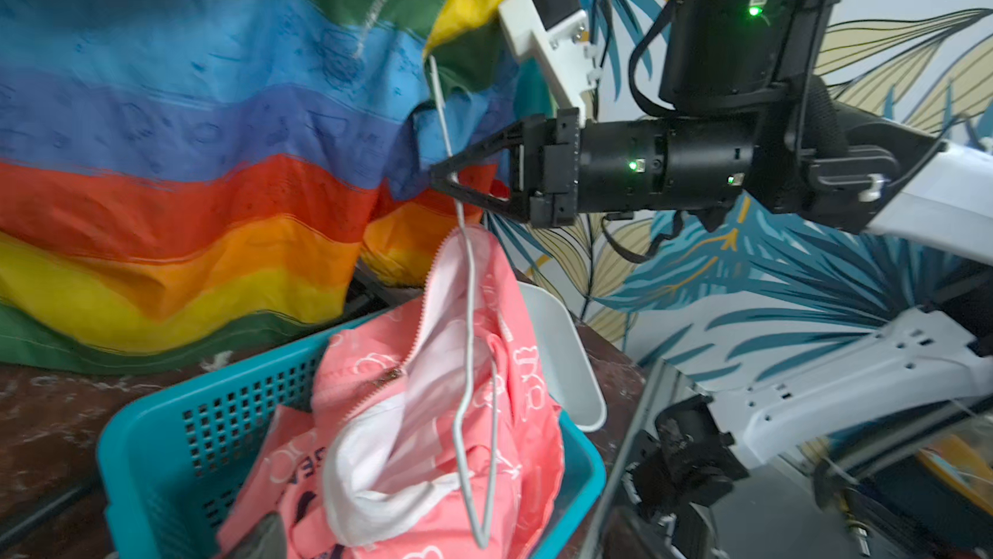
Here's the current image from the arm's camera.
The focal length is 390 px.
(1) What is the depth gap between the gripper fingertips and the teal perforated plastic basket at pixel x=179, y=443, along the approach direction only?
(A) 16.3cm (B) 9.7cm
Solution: A
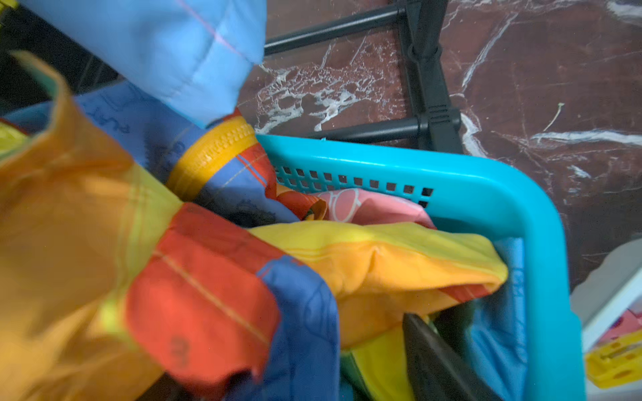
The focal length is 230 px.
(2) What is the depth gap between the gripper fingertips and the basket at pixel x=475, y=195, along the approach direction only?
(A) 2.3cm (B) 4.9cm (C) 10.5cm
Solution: B
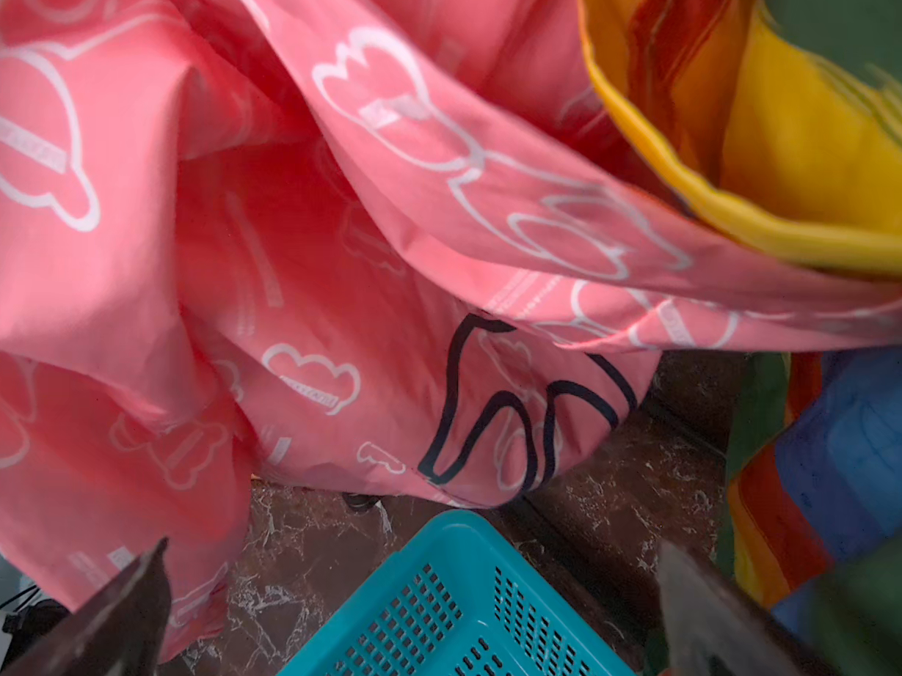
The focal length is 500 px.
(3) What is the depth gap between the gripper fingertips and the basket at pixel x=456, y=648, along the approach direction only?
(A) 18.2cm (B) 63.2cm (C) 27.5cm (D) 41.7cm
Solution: A
